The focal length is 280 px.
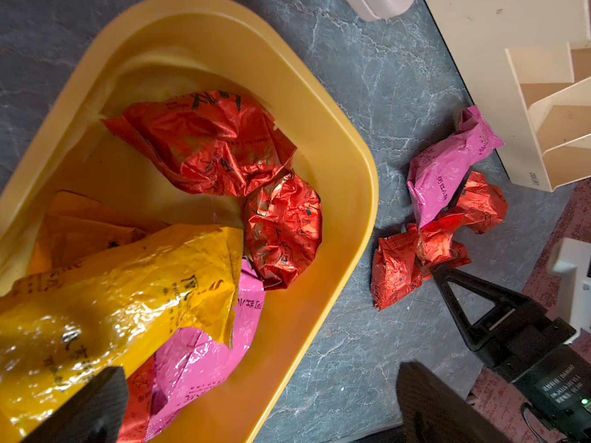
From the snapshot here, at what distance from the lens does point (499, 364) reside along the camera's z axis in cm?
26.9

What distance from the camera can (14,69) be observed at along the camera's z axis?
0.364 ft

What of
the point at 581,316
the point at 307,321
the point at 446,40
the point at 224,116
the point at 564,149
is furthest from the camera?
the point at 564,149

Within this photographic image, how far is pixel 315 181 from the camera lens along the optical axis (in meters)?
0.199

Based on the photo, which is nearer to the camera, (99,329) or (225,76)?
(99,329)

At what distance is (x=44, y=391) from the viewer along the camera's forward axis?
0.081 metres

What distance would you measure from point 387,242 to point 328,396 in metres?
0.189

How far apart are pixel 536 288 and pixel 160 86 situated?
79.3cm

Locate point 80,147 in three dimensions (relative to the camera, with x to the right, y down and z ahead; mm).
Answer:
(-102, -33, 124)

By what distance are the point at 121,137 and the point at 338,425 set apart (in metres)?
0.404

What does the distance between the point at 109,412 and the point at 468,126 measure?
1.086ft

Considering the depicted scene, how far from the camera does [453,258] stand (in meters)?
0.339

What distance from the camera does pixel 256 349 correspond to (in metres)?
0.197

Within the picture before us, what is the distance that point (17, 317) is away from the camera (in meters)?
0.078

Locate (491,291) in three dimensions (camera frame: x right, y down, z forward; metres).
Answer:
(0.186, 0.063, 0.300)

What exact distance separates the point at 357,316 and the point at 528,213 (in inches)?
14.98

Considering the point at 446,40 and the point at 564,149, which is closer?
the point at 446,40

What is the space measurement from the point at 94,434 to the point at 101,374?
0.015m

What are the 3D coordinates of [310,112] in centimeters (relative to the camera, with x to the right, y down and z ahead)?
(0.7, -5.1, 14.3)

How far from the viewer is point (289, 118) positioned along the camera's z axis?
6.30 inches

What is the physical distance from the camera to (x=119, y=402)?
0.088 meters

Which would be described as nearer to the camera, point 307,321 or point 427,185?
point 307,321

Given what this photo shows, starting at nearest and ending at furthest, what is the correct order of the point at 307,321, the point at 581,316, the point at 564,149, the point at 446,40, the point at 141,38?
the point at 141,38 < the point at 307,321 < the point at 446,40 < the point at 581,316 < the point at 564,149
